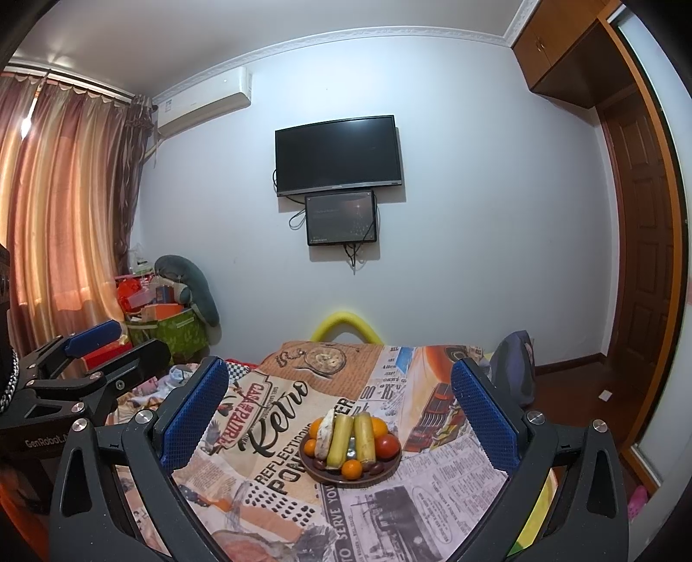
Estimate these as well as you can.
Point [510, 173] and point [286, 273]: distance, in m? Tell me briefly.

The straight-line distance between point [510, 173] and point [286, 273] is 1.54m.

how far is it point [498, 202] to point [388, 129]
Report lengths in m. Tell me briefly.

As the crow flies, point [498, 202] to point [388, 129] is 0.78m.

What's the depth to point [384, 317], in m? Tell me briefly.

The depth of point [384, 317] is 1.57m.

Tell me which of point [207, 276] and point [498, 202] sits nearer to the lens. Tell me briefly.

Depth-wise, of point [207, 276] and point [498, 202], the nearer is point [498, 202].

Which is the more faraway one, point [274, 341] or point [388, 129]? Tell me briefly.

Of point [274, 341] and point [388, 129], the one farther from the camera is point [274, 341].

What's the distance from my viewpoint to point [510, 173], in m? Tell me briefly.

Relative to the camera, point [510, 173] sits at a depth of 1.29m.

